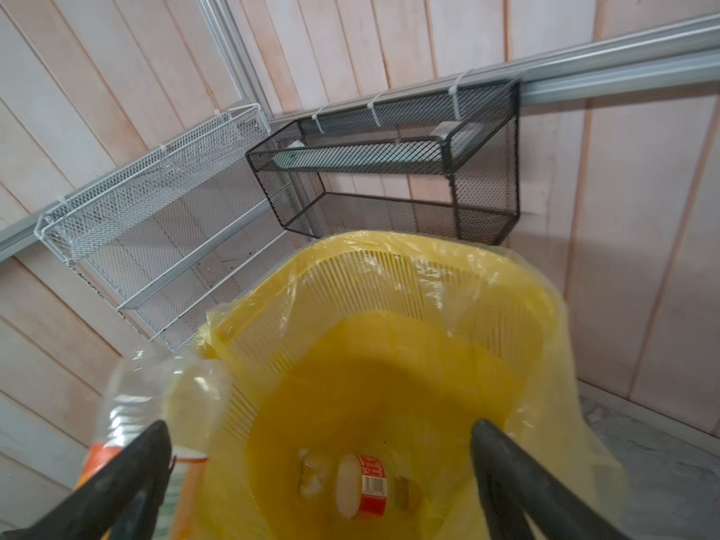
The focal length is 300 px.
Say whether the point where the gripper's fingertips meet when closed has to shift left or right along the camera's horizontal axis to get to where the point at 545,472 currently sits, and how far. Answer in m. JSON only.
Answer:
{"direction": "right", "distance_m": 0.057}

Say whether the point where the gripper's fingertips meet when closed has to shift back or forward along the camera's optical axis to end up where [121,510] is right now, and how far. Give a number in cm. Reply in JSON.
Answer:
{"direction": "back", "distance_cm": 3.2}

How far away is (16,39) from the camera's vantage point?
0.327 metres

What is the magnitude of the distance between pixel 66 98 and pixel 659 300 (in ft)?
2.521

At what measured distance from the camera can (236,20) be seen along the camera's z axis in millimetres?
476

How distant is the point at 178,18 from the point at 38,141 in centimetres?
27.7

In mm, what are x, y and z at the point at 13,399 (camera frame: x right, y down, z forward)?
(-535, 189, 398)

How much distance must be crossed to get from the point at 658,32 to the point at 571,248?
204 millimetres

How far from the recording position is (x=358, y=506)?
33.6 cm

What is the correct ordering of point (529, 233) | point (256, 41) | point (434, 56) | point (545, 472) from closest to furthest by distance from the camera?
1. point (545, 472)
2. point (434, 56)
3. point (529, 233)
4. point (256, 41)

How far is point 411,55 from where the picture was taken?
13.97 inches

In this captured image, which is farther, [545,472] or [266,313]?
[266,313]

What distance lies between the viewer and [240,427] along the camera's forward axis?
0.279 m

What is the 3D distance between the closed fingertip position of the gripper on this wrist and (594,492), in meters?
0.170

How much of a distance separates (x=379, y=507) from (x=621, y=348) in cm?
34.1

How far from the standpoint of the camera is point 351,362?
15.84 inches

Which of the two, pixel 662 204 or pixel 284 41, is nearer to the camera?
pixel 662 204

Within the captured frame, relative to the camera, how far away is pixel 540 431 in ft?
0.474

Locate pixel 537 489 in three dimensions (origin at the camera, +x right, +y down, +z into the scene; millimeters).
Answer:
(40, 47, 76)

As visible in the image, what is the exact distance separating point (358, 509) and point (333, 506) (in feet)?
0.090

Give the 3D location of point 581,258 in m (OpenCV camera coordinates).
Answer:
(0.250, -0.013, 0.387)

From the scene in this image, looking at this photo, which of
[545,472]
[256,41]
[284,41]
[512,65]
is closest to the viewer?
[545,472]

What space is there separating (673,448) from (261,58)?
0.736m

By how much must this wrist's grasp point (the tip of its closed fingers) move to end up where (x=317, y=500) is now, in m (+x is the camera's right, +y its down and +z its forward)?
(-0.034, 0.185, 0.232)

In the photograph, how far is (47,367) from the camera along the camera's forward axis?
42.1cm

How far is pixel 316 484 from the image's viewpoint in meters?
0.334

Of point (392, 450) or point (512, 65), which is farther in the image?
point (392, 450)
